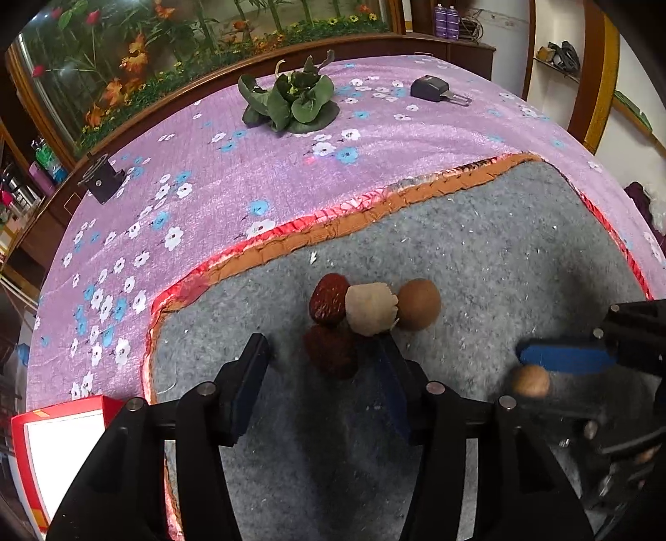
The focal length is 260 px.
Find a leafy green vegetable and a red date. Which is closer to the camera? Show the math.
Leafy green vegetable: pixel (291, 100), depth ≈ 25.4 cm
Red date: pixel (329, 298), depth ≈ 12.5 cm
Comparison: 12.5 < 25.4
Closer to the camera: red date
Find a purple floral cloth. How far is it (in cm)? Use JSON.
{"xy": [250, 179], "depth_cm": 22.1}
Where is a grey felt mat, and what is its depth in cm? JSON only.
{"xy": [479, 250], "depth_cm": 13.9}
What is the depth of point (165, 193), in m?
0.252
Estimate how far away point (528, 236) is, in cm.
13.7
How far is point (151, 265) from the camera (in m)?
0.191
